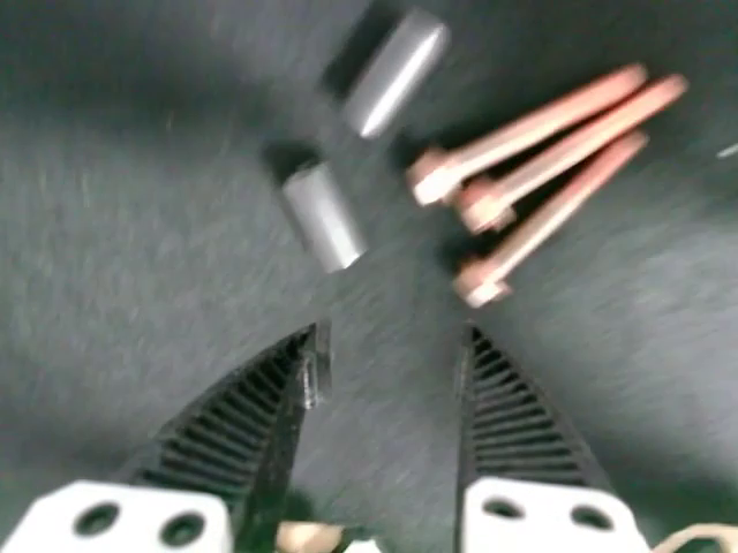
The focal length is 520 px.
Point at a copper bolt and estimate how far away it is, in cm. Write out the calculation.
Pixel: (480, 282)
Endpoints: (465, 297), (638, 151)
Size in pixels = sqrt((638 - 465)**2 + (297 - 151)**2) = 226 px
True size ~ 7.5 cm
Depth = focal length * true size / size in pixels = 520 * 7.5 / 226 = 17.3 cm
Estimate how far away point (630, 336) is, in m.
0.203
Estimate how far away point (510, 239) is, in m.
0.183
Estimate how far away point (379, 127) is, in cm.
16.6
